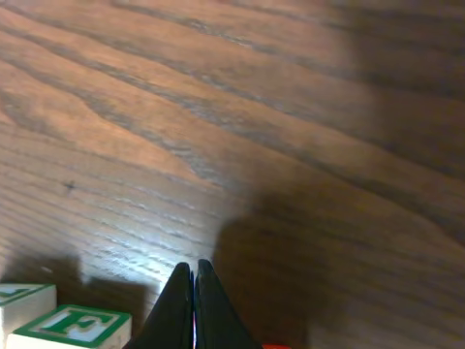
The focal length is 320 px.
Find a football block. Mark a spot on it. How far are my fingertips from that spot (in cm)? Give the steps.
Where the fingertips would meet: at (187, 288), depth: about 9.5 cm
Football block: at (77, 326), depth: about 10.6 cm
Forward = object depth - fingertip depth = 10.6 - 9.5 = 1.1 cm
Right of the fingertips: about -3.7 cm
Down from the fingertips: about 1.7 cm
Straight-line distance = sqrt(forward^2 + right^2 + down^2) = sqrt(1.1^2 + (-3.7)^2 + 1.7^2) = 4.2 cm
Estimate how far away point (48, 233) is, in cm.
13.0
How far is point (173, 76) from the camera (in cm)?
12.5
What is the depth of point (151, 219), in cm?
12.1
